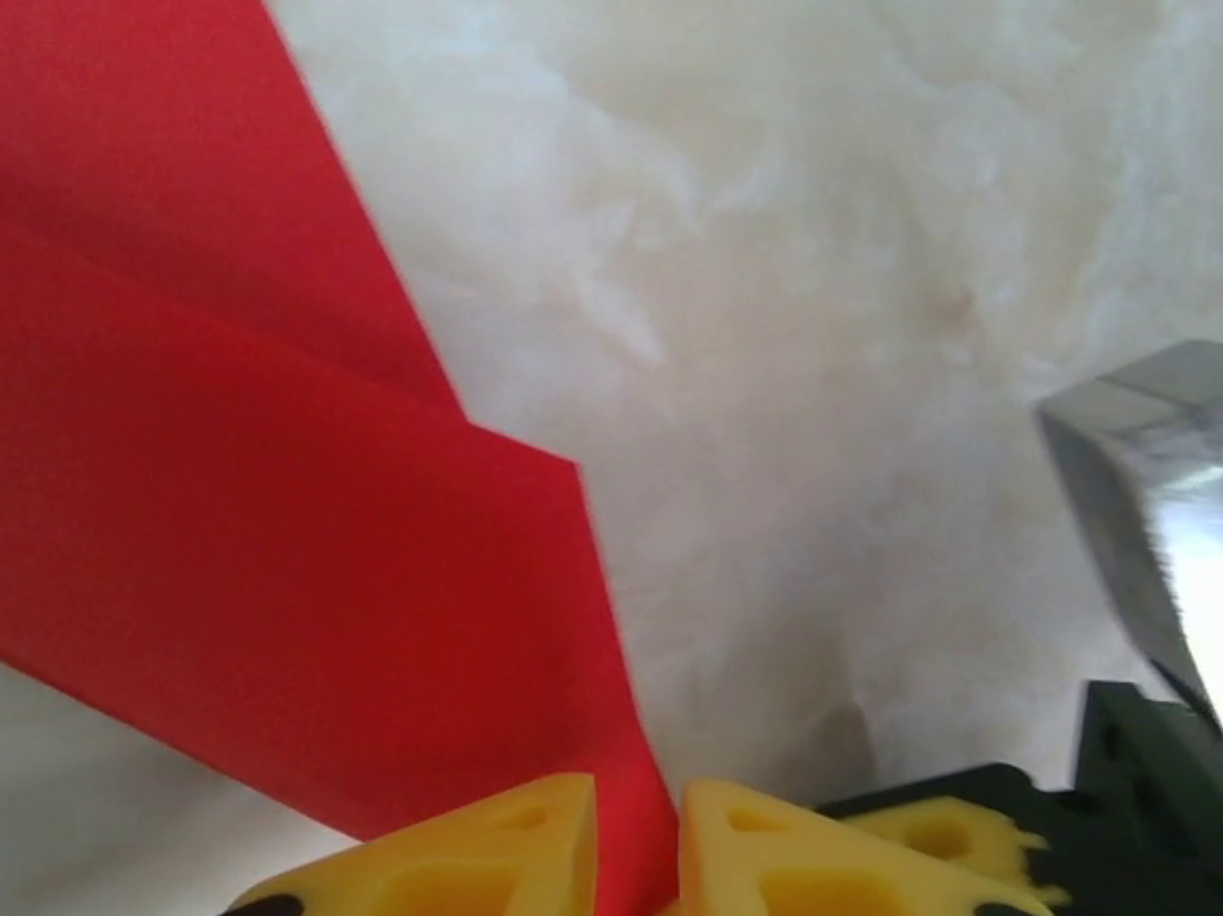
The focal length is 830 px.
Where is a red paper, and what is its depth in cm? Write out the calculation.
Position in the image: (323, 584)
Edge pixels: (218, 766), (402, 395)
Apparent size = √((402 − 218)² + (766 − 395)²) = 414 px
True size ≈ 5.1 cm
Distance = focal length × true size / apparent size = 830 × 5.1 / 414 = 10.2 cm
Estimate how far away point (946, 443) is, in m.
0.176
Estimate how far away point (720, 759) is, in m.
0.144
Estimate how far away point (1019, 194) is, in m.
0.188
